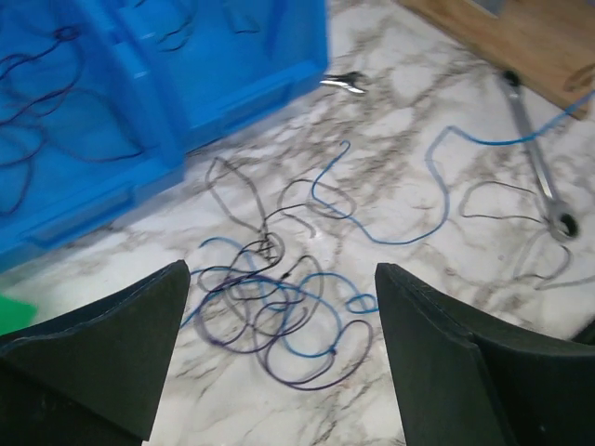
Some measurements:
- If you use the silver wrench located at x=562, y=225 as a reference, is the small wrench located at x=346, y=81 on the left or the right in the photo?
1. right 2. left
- 2
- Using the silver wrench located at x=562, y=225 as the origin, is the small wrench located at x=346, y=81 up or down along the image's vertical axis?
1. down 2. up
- 2
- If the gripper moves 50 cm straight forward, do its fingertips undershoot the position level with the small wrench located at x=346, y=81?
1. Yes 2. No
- 2
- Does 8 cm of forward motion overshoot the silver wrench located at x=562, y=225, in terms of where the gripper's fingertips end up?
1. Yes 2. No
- 2
